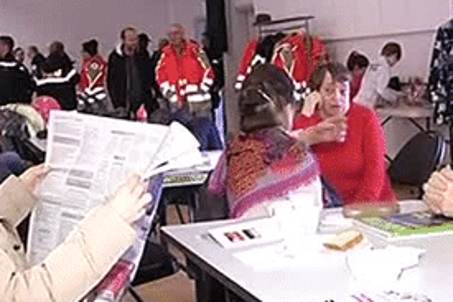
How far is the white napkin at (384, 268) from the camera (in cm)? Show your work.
Opposite edges: (346, 259), (422, 252)
Actual size ~ 13.2 cm
Size in the image = sqrt((422 - 346)**2 + (259 - 252)**2) = 76 px
Focal length ~ 910 px
Depth = focal length * actual size / size in the image = 910 * 13.2 / 76 = 158.1 cm
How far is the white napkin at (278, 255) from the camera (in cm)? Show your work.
Opposite edges: (234, 257), (323, 244)
Actual size ~ 18.1 cm
Size in the image = sqrt((323 - 234)**2 + (257 - 244)**2) = 90 px
Depth = focal length * actual size / size in the image = 910 * 18.1 / 90 = 183.0 cm
